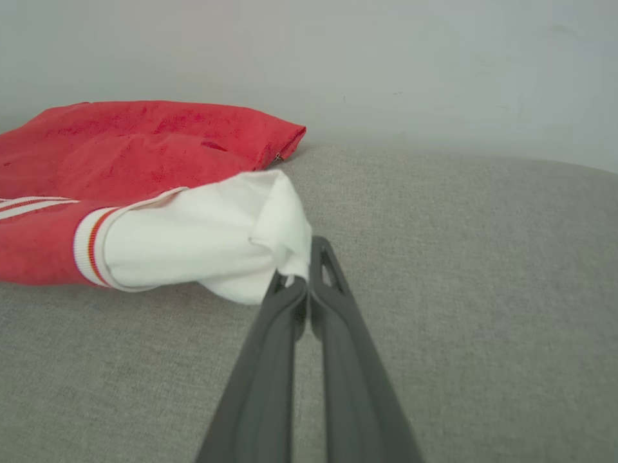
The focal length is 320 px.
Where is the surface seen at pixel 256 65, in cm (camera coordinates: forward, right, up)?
(43.1, -7.3, 23.2)

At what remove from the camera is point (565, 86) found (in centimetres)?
39.7

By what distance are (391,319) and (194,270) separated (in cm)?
12.9

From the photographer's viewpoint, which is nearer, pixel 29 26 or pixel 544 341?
pixel 544 341

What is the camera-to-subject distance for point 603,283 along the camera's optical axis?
218 mm

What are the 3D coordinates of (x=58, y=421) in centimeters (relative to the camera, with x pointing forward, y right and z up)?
(16.5, -13.9, -10.6)

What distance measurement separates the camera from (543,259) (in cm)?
22.9

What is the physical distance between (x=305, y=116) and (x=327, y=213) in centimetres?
28.4

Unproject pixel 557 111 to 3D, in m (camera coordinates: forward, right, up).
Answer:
(0.425, 0.344, 0.166)

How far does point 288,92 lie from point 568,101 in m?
0.384

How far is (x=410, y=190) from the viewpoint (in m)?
0.271

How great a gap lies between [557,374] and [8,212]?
1.085ft

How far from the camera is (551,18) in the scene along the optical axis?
1.122 feet

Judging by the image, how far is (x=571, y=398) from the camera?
0.570ft

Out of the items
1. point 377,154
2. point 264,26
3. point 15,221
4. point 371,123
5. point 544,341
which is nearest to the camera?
point 15,221

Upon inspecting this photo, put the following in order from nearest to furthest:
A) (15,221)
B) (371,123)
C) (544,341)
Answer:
(15,221) → (544,341) → (371,123)

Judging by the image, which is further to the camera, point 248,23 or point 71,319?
point 248,23

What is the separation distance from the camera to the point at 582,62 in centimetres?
37.1

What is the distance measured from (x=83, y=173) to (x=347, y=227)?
24.7 centimetres

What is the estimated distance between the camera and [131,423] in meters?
0.166

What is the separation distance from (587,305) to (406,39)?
1.123ft

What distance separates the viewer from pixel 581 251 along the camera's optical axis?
0.770ft
